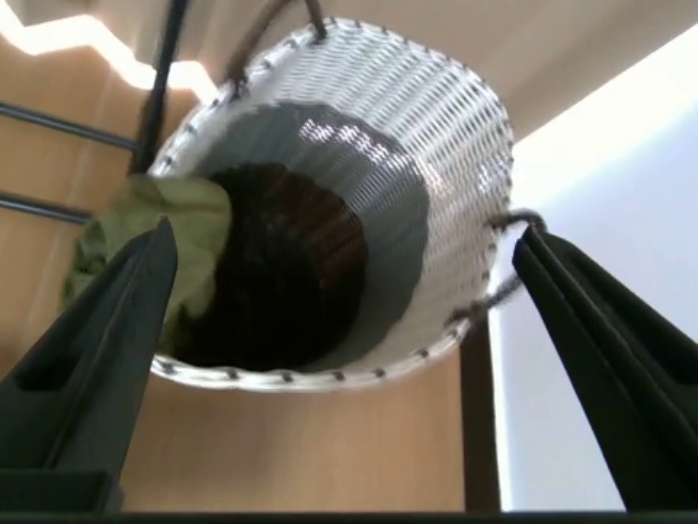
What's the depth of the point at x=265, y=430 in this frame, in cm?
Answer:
roughly 74.2 centimeters
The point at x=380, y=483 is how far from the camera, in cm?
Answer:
roughly 81.3 centimeters
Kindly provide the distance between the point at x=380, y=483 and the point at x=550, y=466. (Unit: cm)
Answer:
roughly 27.6 centimeters
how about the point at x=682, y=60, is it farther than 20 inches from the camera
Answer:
yes
